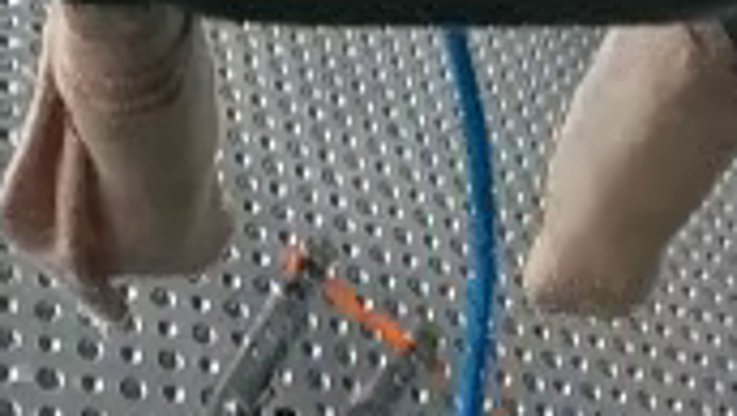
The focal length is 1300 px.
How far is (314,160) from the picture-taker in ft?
1.868

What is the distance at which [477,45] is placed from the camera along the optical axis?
0.709 meters

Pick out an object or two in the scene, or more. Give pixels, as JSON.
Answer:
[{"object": "blue cable", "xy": [477, 238]}]

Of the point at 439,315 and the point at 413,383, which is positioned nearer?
the point at 413,383

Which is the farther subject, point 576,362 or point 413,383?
point 576,362

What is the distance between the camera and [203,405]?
0.445 m

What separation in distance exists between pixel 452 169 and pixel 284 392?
184mm

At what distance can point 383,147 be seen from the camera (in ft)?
1.972

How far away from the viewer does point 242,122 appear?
565 millimetres

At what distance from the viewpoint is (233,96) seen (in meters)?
0.576

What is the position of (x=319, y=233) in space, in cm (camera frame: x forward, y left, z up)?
(53.5, 2.0, -1.1)

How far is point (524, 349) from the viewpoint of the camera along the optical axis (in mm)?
545

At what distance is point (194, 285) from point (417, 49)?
238mm

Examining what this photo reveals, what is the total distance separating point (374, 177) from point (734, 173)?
25.5 centimetres

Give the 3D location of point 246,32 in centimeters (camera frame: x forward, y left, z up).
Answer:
(61.6, 5.8, 8.4)

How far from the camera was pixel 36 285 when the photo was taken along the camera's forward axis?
44.8cm

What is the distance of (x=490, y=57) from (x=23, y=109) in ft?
0.940
